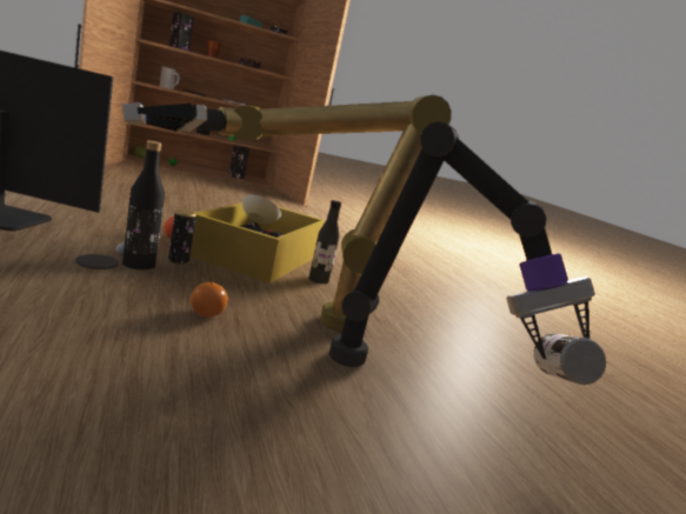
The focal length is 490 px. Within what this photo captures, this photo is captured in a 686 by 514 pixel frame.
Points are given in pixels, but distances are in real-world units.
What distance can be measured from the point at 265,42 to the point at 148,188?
1.826 m

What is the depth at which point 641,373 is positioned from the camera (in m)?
1.272

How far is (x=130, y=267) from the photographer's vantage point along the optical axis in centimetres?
116.7

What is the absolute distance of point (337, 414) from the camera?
79.0cm

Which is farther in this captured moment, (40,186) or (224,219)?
(224,219)

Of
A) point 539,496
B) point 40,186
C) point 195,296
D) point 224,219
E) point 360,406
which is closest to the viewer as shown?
point 539,496

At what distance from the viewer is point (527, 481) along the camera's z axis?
0.738m

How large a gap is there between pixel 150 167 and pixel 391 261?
2.019ft

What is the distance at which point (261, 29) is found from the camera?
241.5 cm

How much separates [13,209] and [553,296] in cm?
138.0

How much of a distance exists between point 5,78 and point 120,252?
512 millimetres

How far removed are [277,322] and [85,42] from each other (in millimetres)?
1577

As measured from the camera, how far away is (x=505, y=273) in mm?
1999

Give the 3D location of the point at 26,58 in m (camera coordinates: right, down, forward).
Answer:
(-0.770, -0.483, 1.181)

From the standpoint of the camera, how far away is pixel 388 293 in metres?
1.425

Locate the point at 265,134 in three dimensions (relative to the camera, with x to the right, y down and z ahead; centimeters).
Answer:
(-17.9, -28.1, 112.3)

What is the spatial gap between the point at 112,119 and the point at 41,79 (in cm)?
111.4

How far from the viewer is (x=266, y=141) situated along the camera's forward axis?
9.257 ft

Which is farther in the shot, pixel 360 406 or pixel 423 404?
pixel 423 404

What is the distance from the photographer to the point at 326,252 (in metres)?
1.343

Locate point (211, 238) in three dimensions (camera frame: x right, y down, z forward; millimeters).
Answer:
(-352, -50, 1309)

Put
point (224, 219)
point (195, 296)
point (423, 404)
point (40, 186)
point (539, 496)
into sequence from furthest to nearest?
1. point (224, 219)
2. point (40, 186)
3. point (195, 296)
4. point (423, 404)
5. point (539, 496)
